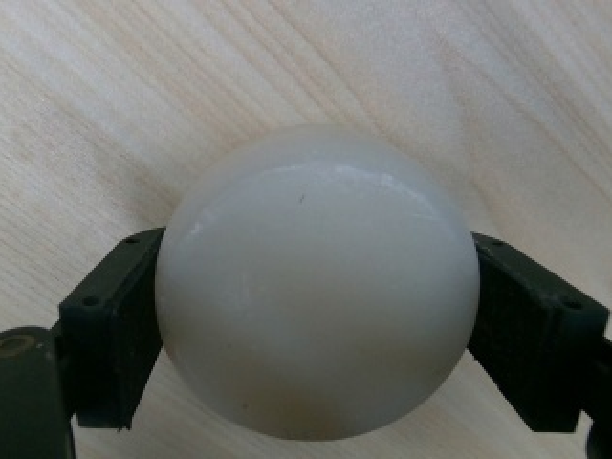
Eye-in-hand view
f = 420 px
[INFO] wooden table visible: yes
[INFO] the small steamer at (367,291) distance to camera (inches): not in frame
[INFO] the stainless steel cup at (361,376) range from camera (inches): stainless steel cup not visible
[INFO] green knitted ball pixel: no green knitted ball in this image
[INFO] dist the point at (408,194) to the smooth white ball at (316,278) (inches): 0.9
